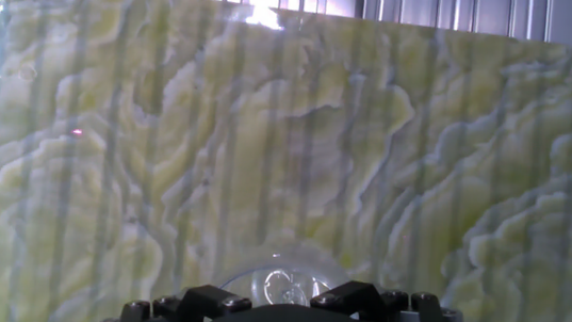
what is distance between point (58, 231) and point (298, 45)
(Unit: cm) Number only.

30.6

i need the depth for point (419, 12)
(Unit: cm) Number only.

50.2

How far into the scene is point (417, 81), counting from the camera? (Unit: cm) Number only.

50.0

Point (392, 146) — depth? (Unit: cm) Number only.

49.8

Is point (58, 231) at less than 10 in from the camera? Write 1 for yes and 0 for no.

0

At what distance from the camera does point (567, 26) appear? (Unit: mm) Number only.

509

